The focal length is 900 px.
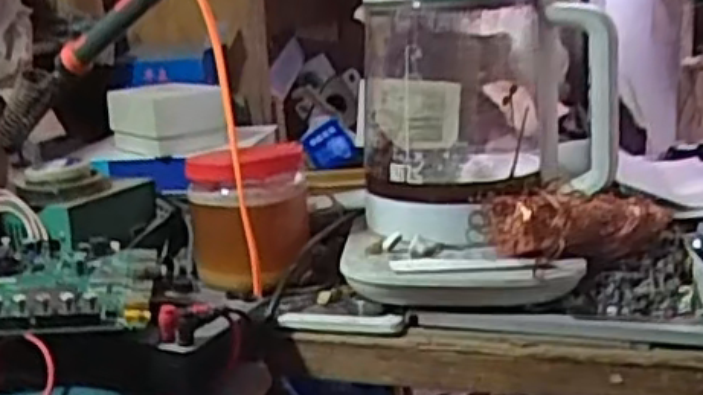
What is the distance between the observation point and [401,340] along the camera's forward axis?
24.26 inches

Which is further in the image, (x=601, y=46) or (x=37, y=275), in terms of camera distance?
(x=601, y=46)

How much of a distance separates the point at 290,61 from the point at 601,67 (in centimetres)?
116.5

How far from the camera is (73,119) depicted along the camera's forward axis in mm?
1117

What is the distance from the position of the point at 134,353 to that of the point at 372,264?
186mm

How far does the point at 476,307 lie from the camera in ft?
2.007

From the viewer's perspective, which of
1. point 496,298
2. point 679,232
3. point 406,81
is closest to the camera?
point 496,298

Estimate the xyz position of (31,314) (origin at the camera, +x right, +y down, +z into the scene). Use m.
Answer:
(-0.190, 0.070, 0.519)

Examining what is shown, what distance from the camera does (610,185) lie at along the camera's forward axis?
698mm

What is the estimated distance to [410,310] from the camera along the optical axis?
62.4 centimetres

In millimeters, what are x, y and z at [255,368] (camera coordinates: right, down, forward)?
(-62, 111, 580)

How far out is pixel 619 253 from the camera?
2.117 ft

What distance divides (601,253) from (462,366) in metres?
0.128

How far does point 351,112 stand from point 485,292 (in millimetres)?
1071

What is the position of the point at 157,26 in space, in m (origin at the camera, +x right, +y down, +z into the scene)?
(-0.258, -0.228, 1.187)

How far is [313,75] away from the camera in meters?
1.860

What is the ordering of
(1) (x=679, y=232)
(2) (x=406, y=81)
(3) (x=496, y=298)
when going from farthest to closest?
(2) (x=406, y=81) > (1) (x=679, y=232) > (3) (x=496, y=298)

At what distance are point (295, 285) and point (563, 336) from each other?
197 mm

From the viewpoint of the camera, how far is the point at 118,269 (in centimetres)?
63.2

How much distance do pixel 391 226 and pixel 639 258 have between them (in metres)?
0.180

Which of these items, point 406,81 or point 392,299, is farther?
point 406,81

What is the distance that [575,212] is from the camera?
0.637m
